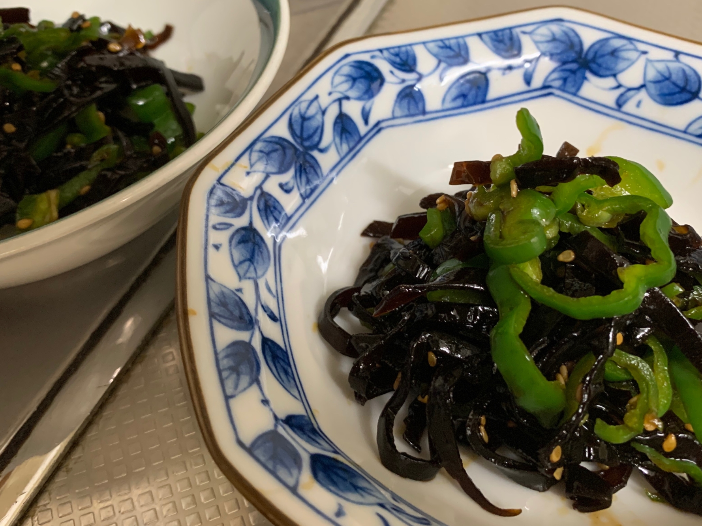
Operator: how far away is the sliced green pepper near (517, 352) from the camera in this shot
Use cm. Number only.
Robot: 12.7
